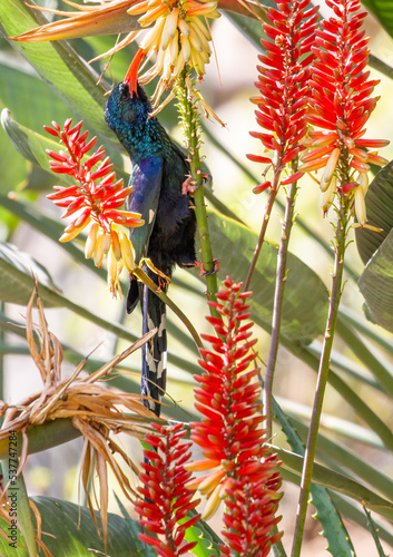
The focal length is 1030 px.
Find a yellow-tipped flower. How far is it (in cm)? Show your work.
Location: (94, 202)
Edges: (65, 124), (120, 293)
Size in the image = √((120 - 65)² + (293 - 124)²) = 178 px
True size ≈ 16.7 cm
Distance from the camera = focal length · true size / size in the image = 1030 · 16.7 / 178 = 96.6 cm
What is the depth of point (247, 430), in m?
0.856
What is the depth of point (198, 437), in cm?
85.8
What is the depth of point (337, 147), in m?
0.934
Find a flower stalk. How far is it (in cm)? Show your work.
Location: (278, 305)
Edges: (267, 437), (294, 183)
Size in the image = √((294 - 267)² + (437 - 183)²) = 255 px
True size ≈ 23.6 cm
Distance from the camera = focal length · true size / size in the image = 1030 · 23.6 / 255 = 95.3 cm
